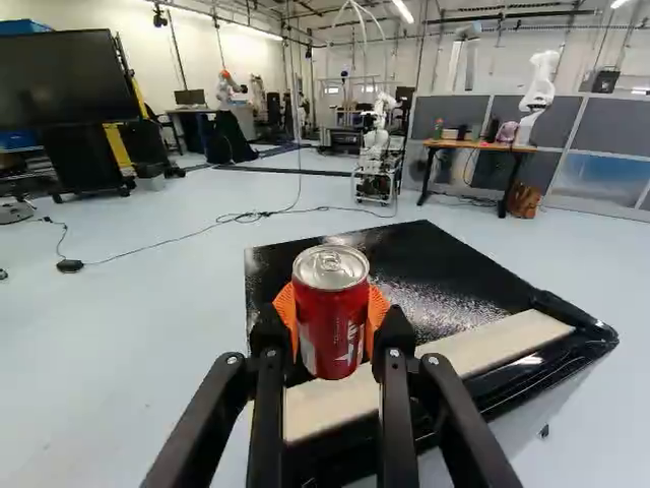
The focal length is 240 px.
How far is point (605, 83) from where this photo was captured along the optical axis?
2.471 metres

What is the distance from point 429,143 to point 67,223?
4.063 metres

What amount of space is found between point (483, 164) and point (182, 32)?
22.624 ft

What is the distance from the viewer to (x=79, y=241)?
220.7cm

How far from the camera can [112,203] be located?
3.065 meters

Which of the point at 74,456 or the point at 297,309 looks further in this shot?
the point at 74,456

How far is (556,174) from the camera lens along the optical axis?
110.88 inches

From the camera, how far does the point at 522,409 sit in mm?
286

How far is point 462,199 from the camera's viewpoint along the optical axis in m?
3.256

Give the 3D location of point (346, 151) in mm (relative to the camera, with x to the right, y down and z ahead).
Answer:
(298, -2542, 5939)

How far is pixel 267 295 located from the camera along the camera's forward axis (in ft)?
1.393

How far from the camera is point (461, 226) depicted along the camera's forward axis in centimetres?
254.2

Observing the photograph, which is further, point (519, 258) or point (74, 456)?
point (519, 258)

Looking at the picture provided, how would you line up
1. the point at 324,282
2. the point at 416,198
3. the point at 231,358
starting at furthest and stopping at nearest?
1. the point at 416,198
2. the point at 324,282
3. the point at 231,358

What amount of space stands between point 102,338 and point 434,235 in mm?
1712

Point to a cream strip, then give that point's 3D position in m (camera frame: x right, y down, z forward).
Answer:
(513, 341), at (0.237, 0.113, 0.320)

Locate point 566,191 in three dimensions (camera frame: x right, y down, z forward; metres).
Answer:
(2.773, -0.774, 2.860)

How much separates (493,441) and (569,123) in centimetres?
385.8
